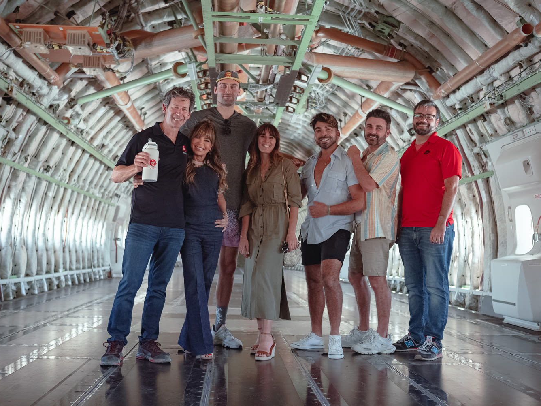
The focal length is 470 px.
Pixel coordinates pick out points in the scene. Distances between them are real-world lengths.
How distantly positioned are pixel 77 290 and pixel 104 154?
3.44m

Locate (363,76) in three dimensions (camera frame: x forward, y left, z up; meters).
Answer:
(7.83, -1.53, 2.09)

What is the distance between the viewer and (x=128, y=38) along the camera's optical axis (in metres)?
7.05

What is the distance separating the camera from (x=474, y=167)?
7837 mm

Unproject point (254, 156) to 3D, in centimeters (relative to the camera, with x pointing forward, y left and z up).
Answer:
(406, 13, 40)

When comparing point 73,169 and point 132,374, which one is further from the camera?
point 73,169

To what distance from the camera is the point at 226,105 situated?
425 centimetres

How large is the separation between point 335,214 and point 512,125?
3.92m

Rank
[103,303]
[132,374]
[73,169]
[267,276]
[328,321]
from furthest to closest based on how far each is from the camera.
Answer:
1. [73,169]
2. [103,303]
3. [328,321]
4. [267,276]
5. [132,374]

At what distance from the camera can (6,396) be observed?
102 inches

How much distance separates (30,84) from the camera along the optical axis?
7021 millimetres

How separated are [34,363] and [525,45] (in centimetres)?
597

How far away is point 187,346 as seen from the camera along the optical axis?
3.60 m

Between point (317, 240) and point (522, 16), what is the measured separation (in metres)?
3.65

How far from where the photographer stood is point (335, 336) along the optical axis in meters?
3.77

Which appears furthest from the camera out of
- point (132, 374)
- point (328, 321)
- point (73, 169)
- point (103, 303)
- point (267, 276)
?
point (73, 169)

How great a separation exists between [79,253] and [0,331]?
7559 mm

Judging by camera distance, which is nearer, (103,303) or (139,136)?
(139,136)

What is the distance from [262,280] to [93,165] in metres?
9.02

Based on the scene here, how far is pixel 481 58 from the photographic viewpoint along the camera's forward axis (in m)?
6.15

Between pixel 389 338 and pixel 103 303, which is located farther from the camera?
pixel 103 303

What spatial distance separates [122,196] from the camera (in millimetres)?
15096

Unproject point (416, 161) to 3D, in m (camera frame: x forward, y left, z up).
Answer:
(4.28, -1.31, 0.37)
